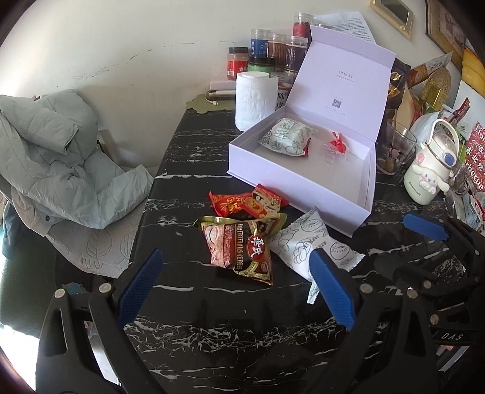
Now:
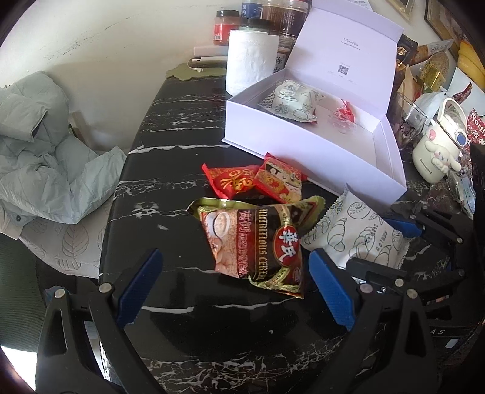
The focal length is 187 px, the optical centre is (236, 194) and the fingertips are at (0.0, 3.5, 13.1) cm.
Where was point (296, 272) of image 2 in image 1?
[263, 265]
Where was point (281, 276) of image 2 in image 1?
[253, 267]
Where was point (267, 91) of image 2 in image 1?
[267, 129]
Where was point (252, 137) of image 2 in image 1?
[248, 171]
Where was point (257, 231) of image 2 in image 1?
[236, 238]
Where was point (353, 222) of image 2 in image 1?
[301, 233]
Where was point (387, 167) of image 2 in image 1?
[364, 193]
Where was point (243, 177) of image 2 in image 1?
[235, 202]
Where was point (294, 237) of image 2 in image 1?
[261, 241]
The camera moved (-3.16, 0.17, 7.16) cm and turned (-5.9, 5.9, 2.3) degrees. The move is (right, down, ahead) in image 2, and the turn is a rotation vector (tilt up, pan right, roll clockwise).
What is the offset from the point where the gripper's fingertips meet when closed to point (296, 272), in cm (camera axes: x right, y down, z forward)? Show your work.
Match in image 1: (263, 265)
Lens distortion: significant, but it mostly cancels in the depth
Without the rotation = (263, 265) rotated by (5.9, -5.9, -2.3) degrees = (245, 242)
Parallax in x = 245 − 296 = -51 px
Pixels from centre = 245 − 236 = 9 px
Depth = (focal length × move right − pixels from centre × move ahead) / parallax = (187 × (-3.16) − 9 × 7.16) / (-51) = (-590.92 − 64.44) / (-51) = -655.36 / (-51) = 12.9 cm
Right of the camera ≈ 4.5 cm
Down from the camera ≈ 5.9 cm
Offset = (right, down, depth) − fingertips = (4.5, 5.9, 12.9) − (0.0, 3.5, 13.1) = (4.5, 2.4, -0.2) cm
Between the fingers? no
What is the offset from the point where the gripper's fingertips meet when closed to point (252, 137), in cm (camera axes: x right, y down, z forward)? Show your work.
Match in image 1: (248, 171)
Lens distortion: small
Without the rotation = (248, 171) rotated by (5.9, -5.9, -2.3) degrees = (227, 151)
Parallax in x = 227 − 252 = -25 px
Pixels from centre = 227 − 236 = -9 px
Depth = (focal length × move right − pixels from centre × move ahead) / parallax = (187 × (-3.16) − (-9) × 7.16) / (-25) = (-590.92 − (-64.44)) / (-25) = -526.48 / (-25) = 21.1 cm
Right of the camera ≈ 1.8 cm
Down from the camera ≈ -6.7 cm
Offset = (right, down, depth) − fingertips = (1.8, -6.7, 21.1) − (0.0, 3.5, 13.1) = (1.8, -10.2, 8.0) cm
Between the fingers? no
